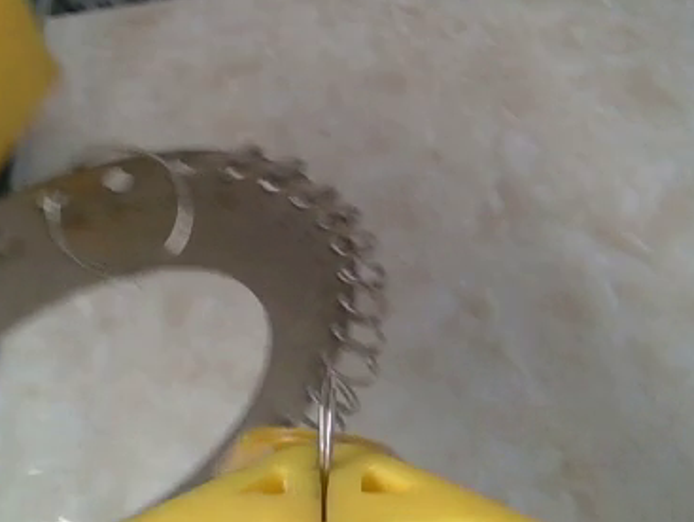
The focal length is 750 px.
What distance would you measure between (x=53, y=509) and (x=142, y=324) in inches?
4.14

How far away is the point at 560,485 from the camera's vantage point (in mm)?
348

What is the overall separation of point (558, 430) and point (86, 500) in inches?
8.88

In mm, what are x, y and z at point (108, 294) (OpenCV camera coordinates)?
(-137, 19, 427)

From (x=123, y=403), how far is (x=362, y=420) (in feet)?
0.40

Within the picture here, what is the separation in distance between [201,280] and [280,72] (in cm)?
19.7

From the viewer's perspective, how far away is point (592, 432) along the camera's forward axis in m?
0.36

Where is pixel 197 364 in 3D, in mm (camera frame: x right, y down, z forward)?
(-79, 54, 396)

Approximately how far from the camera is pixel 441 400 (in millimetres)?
377

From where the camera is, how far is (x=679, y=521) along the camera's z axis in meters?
0.34

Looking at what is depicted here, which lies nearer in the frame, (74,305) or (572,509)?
(572,509)

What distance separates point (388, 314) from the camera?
0.41m

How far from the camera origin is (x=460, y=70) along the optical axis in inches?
21.31

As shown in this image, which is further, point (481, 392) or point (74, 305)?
point (74, 305)

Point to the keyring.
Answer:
[288, 275]

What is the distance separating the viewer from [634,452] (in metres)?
0.36

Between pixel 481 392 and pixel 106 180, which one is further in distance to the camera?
pixel 481 392

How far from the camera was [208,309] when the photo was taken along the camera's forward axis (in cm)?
41.8
